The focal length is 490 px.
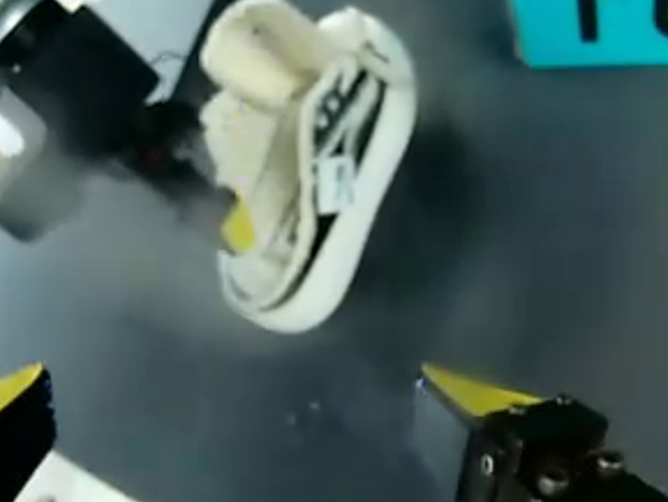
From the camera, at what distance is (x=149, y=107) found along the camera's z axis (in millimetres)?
225

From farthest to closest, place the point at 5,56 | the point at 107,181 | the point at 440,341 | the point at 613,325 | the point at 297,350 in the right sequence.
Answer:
the point at 107,181, the point at 297,350, the point at 440,341, the point at 613,325, the point at 5,56

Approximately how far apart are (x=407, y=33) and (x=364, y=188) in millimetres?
190

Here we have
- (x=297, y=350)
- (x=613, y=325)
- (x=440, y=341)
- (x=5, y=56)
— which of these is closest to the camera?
(x=5, y=56)

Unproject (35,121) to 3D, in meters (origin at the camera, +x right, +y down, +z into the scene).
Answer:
(-0.135, -0.059, 0.189)

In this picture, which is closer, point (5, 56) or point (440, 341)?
point (5, 56)

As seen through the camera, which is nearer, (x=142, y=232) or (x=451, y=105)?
(x=451, y=105)

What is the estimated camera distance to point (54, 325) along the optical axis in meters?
0.445

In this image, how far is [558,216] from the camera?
29.0 cm

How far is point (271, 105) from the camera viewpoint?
0.322 m

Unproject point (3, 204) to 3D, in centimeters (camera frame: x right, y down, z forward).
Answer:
(-15.9, -2.0, 19.8)

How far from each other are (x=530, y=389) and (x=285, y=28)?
0.858 feet

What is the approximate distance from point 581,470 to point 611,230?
244 millimetres

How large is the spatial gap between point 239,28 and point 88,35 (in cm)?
11.6

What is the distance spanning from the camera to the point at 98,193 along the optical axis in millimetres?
504

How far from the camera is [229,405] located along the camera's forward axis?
330 millimetres

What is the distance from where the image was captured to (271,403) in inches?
12.55

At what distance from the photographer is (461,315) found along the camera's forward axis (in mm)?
294

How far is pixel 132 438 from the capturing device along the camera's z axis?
0.349 meters

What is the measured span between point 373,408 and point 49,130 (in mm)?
237

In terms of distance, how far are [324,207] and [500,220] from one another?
11.6cm

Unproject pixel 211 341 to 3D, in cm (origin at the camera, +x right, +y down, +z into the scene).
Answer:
(-9.1, 6.9, 36.0)
